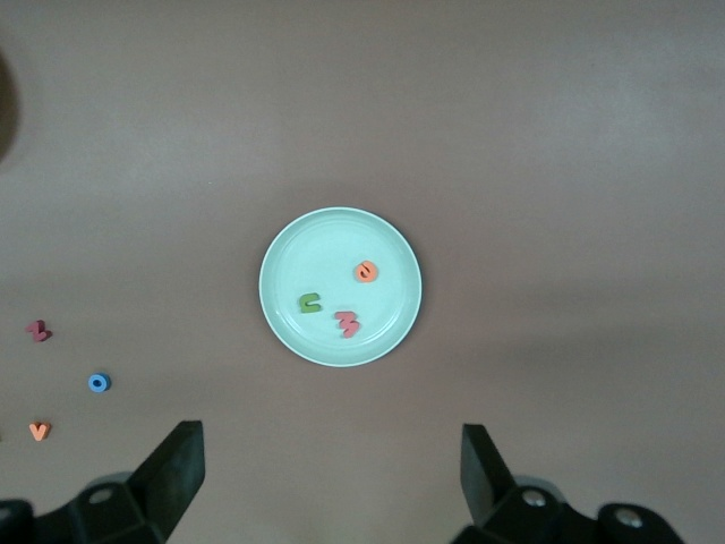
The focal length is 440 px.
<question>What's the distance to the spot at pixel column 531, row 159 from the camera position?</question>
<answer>20.9in</answer>
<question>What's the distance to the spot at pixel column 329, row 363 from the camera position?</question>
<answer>22.0in</answer>
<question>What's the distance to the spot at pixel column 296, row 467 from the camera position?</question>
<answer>23.9in</answer>
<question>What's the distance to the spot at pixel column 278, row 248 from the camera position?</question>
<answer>21.2in</answer>
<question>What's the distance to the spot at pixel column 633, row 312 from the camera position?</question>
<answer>22.0in</answer>
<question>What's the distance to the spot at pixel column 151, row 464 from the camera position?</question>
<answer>4.7in</answer>
